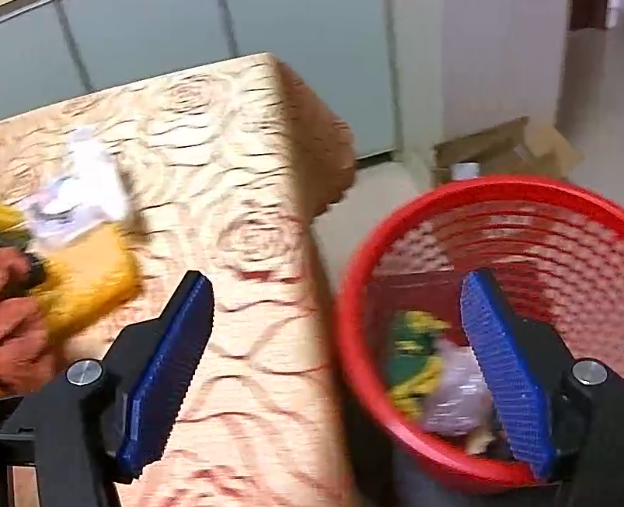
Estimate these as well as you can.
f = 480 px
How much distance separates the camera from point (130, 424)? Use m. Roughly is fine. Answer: 0.07 m
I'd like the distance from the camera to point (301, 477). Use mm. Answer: 199 mm
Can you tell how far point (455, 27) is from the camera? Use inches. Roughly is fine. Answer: 32 in
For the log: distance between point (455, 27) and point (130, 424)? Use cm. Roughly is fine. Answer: 92 cm
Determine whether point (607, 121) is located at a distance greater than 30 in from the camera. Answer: yes
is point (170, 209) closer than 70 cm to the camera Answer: yes
